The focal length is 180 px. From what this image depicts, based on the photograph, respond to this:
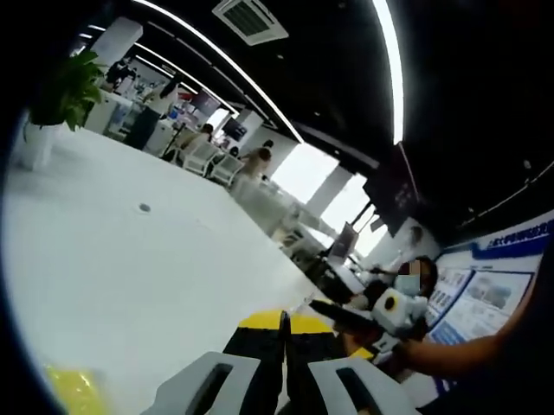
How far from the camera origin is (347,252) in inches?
44.43

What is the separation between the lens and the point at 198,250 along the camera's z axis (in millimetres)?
473

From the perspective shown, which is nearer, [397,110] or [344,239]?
[344,239]

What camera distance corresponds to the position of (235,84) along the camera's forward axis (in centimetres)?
397.6

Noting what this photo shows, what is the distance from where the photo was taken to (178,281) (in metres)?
0.328

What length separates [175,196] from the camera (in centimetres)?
62.1

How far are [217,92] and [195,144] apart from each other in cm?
486.5

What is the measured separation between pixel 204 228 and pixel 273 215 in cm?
59.6

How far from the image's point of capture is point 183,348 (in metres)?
0.209

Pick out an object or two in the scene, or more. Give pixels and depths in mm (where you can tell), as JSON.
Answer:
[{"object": "potted plant", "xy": [61, 95]}, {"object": "white table", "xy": [130, 258], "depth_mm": 263}, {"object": "yellow silicone block", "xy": [74, 389]}]

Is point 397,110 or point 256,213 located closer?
point 256,213

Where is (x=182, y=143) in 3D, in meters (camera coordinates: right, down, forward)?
(-1.760, -1.390, 2.513)

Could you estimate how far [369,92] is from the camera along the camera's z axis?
1.969m

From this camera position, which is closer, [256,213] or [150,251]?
[150,251]

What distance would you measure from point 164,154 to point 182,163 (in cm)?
82.0

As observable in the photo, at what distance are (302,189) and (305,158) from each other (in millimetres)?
1014

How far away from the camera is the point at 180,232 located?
47.5cm

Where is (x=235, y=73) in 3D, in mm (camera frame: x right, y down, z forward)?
(-1308, -3950, 3392)
